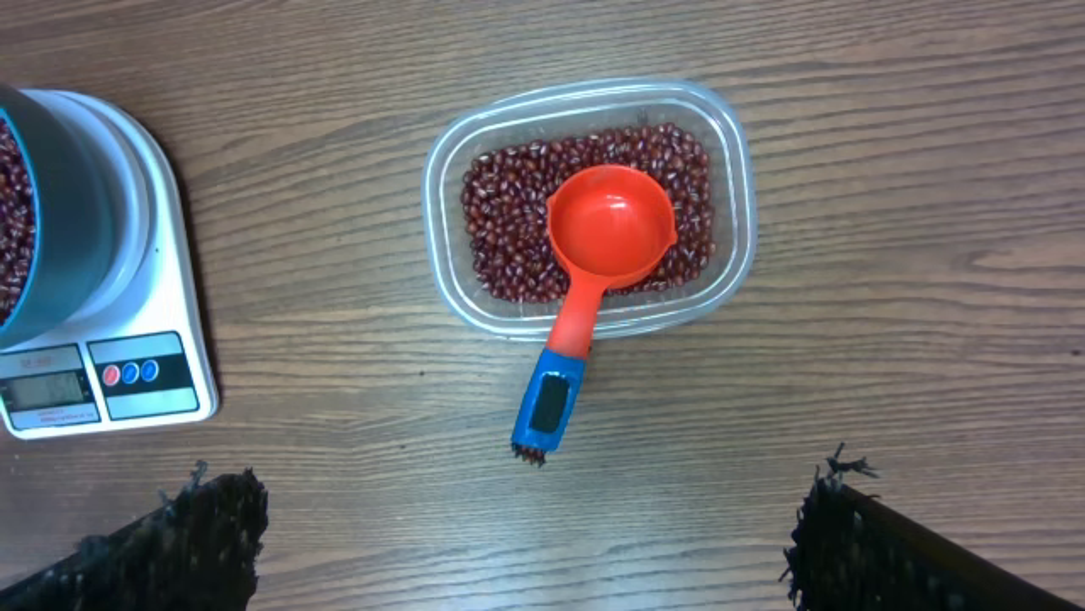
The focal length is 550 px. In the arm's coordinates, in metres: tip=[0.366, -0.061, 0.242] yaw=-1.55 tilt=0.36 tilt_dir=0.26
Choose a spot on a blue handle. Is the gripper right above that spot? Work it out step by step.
Blue handle: at (555, 399)
Spot straight below the gripper: (571, 349)
Gap right in the picture ≈ -0.007 m
Gap up in the picture ≈ -0.023 m
Picture right, in the arm's axes = (cos(yaw), sin(yaw)) = (cos(-1.55), sin(-1.55)) = (0.021, -1.000)
Picture up, in the arm's axes = (-sin(yaw), cos(yaw)) = (1.000, 0.021)
Move = gap right × picture right + gap up × picture up = -0.007 × (0.021, -1.000) + (-0.023) × (1.000, 0.021) = (-0.023, 0.007) m
New position = tip + move = (0.366, -0.061) + (-0.023, 0.007) = (0.343, -0.054) m
Distance to move = √((-0.023)² + 0.007²) = 0.024 m
Lined up (within 0.02 m)? 0.024 ≥ 0.02, so no
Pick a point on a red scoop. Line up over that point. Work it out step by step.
Red scoop: at (606, 229)
Spot straight below the gripper: (571, 349)
Gap right in the picture ≈ 0.016 m
Gap up in the picture ≈ 0.058 m
Picture right, in the arm's axes = (cos(yaw), sin(yaw)) = (cos(-1.55), sin(-1.55)) = (0.021, -1.000)
Picture up, in the arm's axes = (-sin(yaw), cos(yaw)) = (1.000, 0.021)
Move = gap right × picture right + gap up × picture up = 0.016 × (0.021, -1.000) + 0.058 × (1.000, 0.021) = (0.058, -0.015) m
New position = tip + move = (0.366, -0.061) + (0.058, -0.015) = (0.424, -0.076) m
Distance to move = √(0.058² + (-0.015)²) = 0.060 m
Lined up to begin with (within 0.02 m)? 0.060 ≥ 0.02, so no
